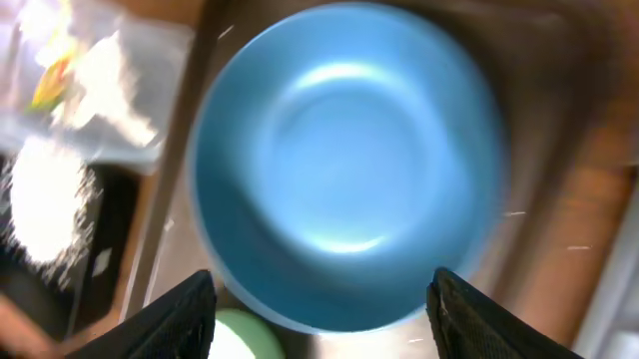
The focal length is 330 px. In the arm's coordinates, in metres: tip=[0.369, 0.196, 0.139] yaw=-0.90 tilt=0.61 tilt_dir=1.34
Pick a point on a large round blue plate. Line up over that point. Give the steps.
Large round blue plate: at (344, 164)
Where the gripper would land: (396, 237)
Error right in the picture ≈ -0.039 m
Error up in the picture ≈ 0.051 m
Picture right, in the arm's axes = (cos(yaw), sin(yaw)) = (cos(-0.90), sin(-0.90)) = (0.622, -0.783)
Picture up, in the arm's axes = (-sin(yaw), cos(yaw)) = (0.783, 0.622)
Move = error right × picture right + error up × picture up = -0.039 × (0.622, -0.783) + 0.051 × (0.783, 0.622) = (0.016, 0.062) m
Goal = tip + move = (0.369, 0.196) + (0.016, 0.062) = (0.385, 0.258) m
Length of the move = √(0.016² + 0.062²) = 0.064 m
Lined up before the move (within 0.02 m)? 0.064 ≥ 0.02, so no
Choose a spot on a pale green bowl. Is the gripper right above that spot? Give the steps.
Pale green bowl: at (234, 342)
Where the gripper would land: (396, 237)
Error right in the picture ≈ -0.109 m
Error up in the picture ≈ -0.077 m
Picture right, in the arm's axes = (cos(yaw), sin(yaw)) = (cos(-0.90), sin(-0.90)) = (0.622, -0.783)
Picture up, in the arm's axes = (-sin(yaw), cos(yaw)) = (0.783, 0.622)
Move = error right × picture right + error up × picture up = -0.109 × (0.622, -0.783) + (-0.077) × (0.783, 0.622) = (-0.128, 0.037) m
Goal = tip + move = (0.369, 0.196) + (-0.128, 0.037) = (0.241, 0.233) m
Length of the move = √((-0.128)² + 0.037²) = 0.133 m
Lined up (within 0.02 m)? 0.133 ≥ 0.02, so no
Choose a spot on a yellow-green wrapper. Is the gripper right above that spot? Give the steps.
Yellow-green wrapper: at (50, 81)
Where the gripper would land: (396, 237)
Error right in the picture ≈ -0.339 m
Error up in the picture ≈ 0.140 m
Picture right, in the arm's axes = (cos(yaw), sin(yaw)) = (cos(-0.90), sin(-0.90)) = (0.622, -0.783)
Picture up, in the arm's axes = (-sin(yaw), cos(yaw)) = (0.783, 0.622)
Move = error right × picture right + error up × picture up = -0.339 × (0.622, -0.783) + 0.140 × (0.783, 0.622) = (-0.101, 0.353) m
Goal = tip + move = (0.369, 0.196) + (-0.101, 0.353) = (0.268, 0.549) m
Length of the move = √((-0.101)² + 0.353²) = 0.367 m
Lined up (within 0.02 m)? 0.367 ≥ 0.02, so no
